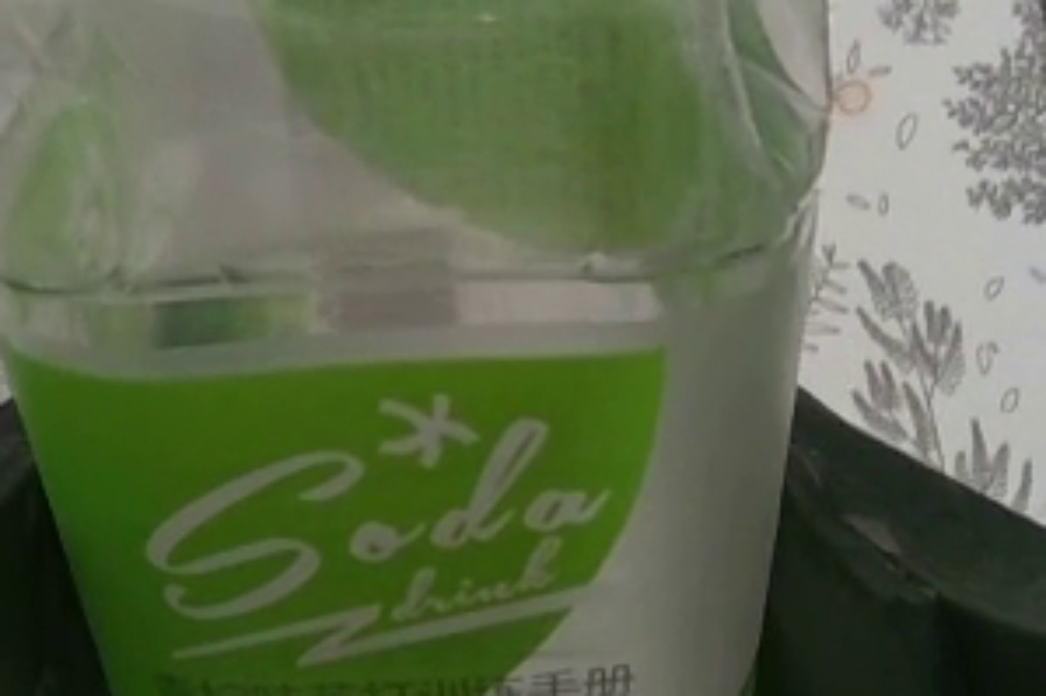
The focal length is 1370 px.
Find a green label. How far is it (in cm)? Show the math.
Location: (337, 547)
Edge pixels: (75, 570), (599, 570)
Size in pixels = 599 - 75 = 524 px
Actual size ≈ 3.5 cm
Depth = focal length * actual size / size in pixels = 1370 * 3.5 / 524 = 9.2 cm
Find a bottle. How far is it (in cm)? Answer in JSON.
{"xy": [358, 22], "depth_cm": 7.8}
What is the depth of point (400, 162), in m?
0.076
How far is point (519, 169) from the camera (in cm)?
7.7
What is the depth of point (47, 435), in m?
0.087
